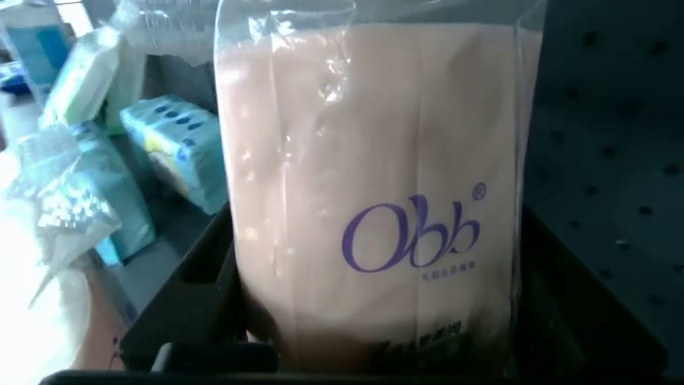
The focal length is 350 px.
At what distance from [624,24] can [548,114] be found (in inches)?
2.14

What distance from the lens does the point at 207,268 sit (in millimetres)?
87

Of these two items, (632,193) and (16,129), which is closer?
(632,193)

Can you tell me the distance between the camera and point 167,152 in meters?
0.465

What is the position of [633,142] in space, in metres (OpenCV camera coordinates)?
(0.156, -0.026, 0.184)

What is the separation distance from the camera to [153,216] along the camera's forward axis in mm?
493

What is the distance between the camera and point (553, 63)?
193 millimetres

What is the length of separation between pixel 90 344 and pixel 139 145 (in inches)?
17.37

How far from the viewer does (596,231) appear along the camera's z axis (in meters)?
0.215

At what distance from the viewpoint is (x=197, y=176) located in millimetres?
448

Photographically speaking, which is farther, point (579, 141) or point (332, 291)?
point (579, 141)

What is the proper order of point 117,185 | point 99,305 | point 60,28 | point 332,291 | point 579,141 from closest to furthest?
point 332,291 → point 99,305 → point 579,141 → point 117,185 → point 60,28

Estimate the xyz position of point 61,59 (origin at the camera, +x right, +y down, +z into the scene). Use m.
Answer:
(-0.574, -0.276, 0.728)

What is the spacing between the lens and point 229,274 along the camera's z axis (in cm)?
8.3

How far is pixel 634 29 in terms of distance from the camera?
165 millimetres

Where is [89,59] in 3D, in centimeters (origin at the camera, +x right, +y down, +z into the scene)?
(-41.9, -22.4, 59.1)

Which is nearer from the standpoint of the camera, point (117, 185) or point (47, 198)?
point (47, 198)

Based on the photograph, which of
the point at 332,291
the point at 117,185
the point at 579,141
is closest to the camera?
the point at 332,291

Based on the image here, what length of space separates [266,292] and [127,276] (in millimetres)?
406

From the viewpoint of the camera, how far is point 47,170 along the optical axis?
0.619 feet

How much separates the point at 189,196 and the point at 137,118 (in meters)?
0.142

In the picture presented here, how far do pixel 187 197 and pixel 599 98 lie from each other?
0.466m

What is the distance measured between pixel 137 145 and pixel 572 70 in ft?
1.770
